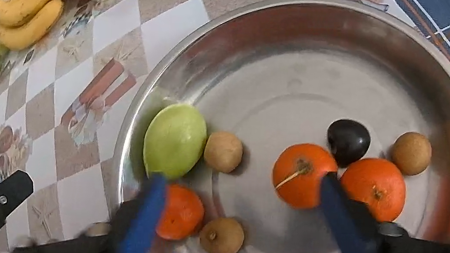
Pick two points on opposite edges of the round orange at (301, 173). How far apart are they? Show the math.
Actual size ~ 3.5 cm
Edge pixels: (286, 202), (317, 145)
Apparent size = sqrt((317 - 286)**2 + (202 - 145)**2) = 65 px
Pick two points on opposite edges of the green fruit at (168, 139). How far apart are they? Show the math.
Actual size ~ 3.8 cm
Edge pixels: (145, 135), (204, 147)
Apparent size = sqrt((204 - 145)**2 + (147 - 135)**2) = 60 px
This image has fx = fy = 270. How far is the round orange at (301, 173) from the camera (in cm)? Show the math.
Depth = focal length * actual size / apparent size = 270 * 3.5 / 65 = 14.5 cm
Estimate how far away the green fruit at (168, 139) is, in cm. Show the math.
Depth = focal length * actual size / apparent size = 270 * 3.8 / 60 = 17.1 cm
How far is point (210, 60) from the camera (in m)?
0.191
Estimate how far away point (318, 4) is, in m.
0.167
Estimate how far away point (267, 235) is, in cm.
15.4
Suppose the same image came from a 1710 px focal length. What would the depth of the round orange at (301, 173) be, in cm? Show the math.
Depth = focal length * actual size / apparent size = 1710 * 3.5 / 65 = 92.1 cm
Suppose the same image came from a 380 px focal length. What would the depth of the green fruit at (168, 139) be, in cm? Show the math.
Depth = focal length * actual size / apparent size = 380 * 3.8 / 60 = 24.1 cm
